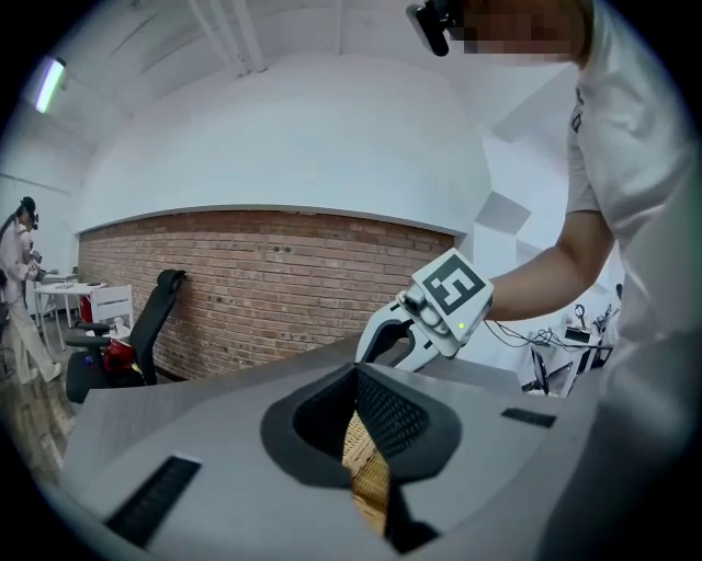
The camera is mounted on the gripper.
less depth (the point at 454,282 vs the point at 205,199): The point at 454,282.
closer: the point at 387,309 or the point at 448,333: The point at 448,333.
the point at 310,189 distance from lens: 77.9 centimeters.
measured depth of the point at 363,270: 95.6 centimeters.
